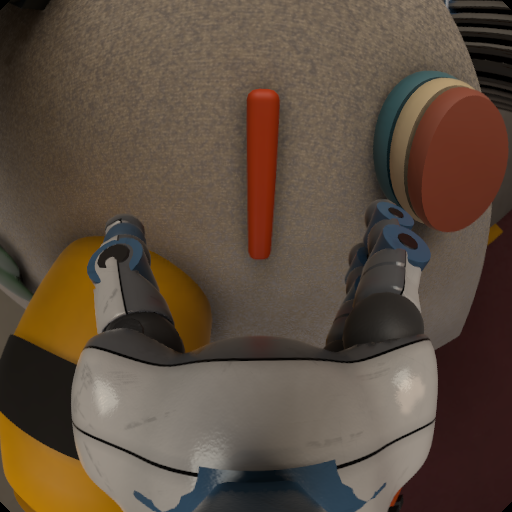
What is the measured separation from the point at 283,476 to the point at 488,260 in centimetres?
217.1

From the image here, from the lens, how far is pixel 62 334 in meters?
0.111

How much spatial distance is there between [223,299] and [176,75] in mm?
251

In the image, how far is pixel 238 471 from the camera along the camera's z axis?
0.018 metres

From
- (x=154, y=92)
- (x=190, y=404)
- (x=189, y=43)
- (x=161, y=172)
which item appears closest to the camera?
(x=190, y=404)

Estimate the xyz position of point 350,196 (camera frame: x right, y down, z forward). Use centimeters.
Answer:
(8.5, -5.4, 17.5)

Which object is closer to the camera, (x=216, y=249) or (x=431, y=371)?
(x=431, y=371)

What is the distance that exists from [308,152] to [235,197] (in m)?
0.071

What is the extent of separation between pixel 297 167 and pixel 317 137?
0.030 meters

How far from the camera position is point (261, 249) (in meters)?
0.193

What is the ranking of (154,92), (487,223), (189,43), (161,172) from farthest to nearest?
(487,223)
(161,172)
(154,92)
(189,43)

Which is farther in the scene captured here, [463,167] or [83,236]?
[83,236]

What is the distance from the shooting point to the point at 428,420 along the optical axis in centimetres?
2.6

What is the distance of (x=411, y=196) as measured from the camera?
4.94 inches

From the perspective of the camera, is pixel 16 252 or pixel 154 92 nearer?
pixel 154 92

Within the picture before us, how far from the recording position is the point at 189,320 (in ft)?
0.695

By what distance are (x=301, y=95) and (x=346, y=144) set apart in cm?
5.3

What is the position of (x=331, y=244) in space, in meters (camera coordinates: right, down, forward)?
(0.079, -0.012, 0.214)

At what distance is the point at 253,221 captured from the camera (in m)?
0.173

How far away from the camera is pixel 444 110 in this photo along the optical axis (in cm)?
7.3

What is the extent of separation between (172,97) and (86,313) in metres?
0.180

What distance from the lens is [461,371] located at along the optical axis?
84.1 centimetres

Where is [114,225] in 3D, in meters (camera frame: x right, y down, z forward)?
(-0.072, -0.016, 0.092)
